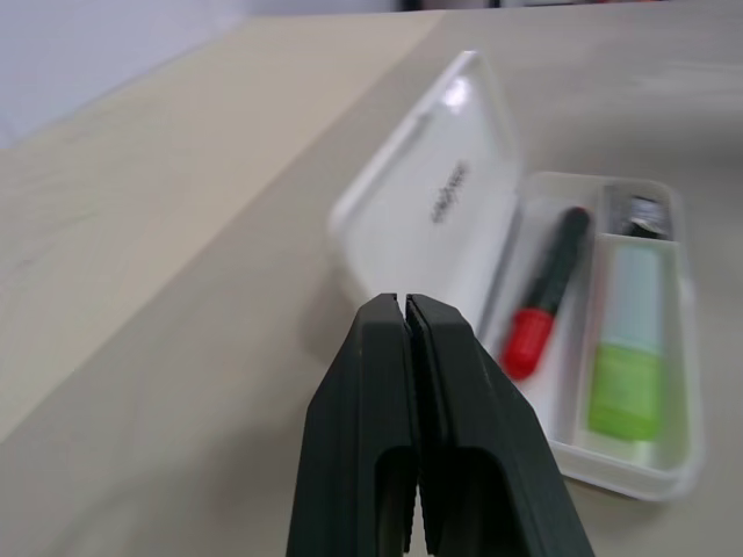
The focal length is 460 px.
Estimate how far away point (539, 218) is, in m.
0.28
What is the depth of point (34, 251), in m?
0.36
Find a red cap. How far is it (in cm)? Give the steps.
Pixel: (532, 324)
Opposite edges: (508, 338), (542, 349)
Span in pixels = √((542 - 508)² + (349 - 338)²) = 36 px
Physical span ≈ 1.5 cm
Depth = focal length · physical span / span in pixels = 460 · 1.5 / 36 = 19.2 cm
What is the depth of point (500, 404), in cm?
6.5
